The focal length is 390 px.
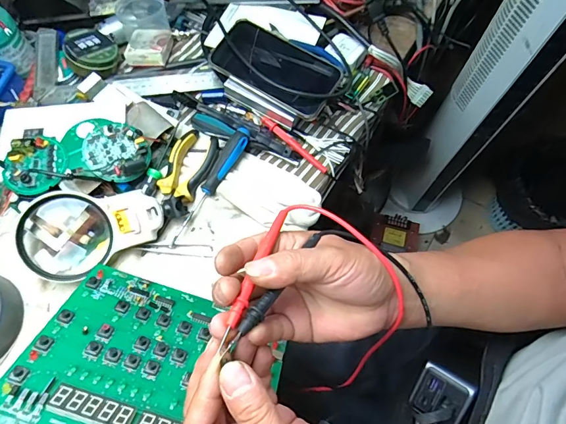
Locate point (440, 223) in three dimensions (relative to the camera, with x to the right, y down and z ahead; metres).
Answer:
(0.466, 0.034, 1.153)

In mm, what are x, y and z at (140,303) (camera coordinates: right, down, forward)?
(-144, 92, 395)

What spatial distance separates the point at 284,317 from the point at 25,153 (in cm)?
35.3

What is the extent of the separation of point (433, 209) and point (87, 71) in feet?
3.145

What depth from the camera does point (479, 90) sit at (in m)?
0.788

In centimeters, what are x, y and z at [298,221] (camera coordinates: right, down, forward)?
(1.8, 1.1, 46.3)

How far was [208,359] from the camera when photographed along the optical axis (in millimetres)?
243

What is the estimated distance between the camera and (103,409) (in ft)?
1.002

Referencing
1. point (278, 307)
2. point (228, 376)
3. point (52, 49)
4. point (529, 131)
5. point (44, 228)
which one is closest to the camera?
point (228, 376)

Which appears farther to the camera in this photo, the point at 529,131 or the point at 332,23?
the point at 529,131

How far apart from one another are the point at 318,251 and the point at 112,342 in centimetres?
21.9

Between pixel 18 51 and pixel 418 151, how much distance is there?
30.66 inches

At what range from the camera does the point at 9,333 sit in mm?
408

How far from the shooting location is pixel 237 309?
245 mm

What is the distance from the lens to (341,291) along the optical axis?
0.275 m

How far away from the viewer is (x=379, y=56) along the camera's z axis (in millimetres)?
535

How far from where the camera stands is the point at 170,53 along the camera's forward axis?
0.560 meters

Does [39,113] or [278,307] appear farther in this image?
[39,113]

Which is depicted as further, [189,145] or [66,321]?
[189,145]

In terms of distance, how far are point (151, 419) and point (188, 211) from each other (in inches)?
9.09

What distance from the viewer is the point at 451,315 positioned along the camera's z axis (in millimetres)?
333

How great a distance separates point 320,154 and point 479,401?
31.9 centimetres

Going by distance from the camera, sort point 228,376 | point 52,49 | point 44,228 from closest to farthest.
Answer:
point 228,376 → point 44,228 → point 52,49
